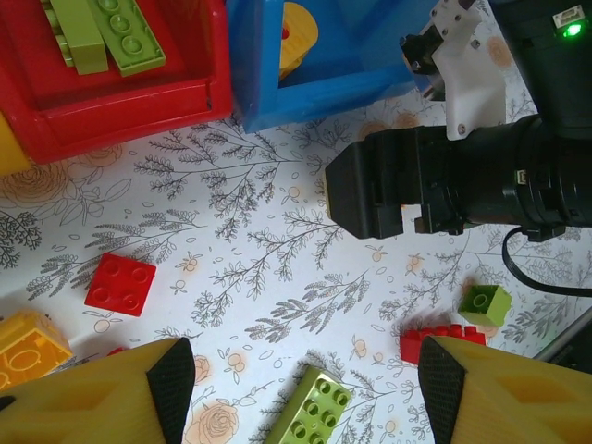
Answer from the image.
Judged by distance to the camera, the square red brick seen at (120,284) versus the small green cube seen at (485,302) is closer.
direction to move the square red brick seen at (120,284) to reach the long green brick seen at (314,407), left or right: right
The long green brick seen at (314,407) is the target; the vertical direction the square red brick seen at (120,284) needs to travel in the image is down.
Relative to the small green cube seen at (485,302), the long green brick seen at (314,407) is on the left in the image.
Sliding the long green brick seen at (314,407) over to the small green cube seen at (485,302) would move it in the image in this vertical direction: up.
